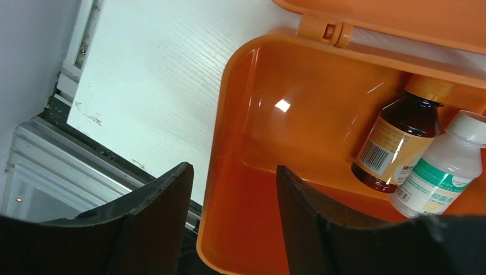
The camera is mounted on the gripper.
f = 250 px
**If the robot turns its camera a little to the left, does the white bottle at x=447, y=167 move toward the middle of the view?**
no

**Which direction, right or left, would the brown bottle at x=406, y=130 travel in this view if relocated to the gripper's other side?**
left

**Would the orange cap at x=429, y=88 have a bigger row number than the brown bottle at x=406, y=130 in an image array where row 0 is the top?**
no

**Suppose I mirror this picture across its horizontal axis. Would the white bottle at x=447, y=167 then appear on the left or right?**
right

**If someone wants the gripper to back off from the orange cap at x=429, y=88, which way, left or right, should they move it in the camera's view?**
left

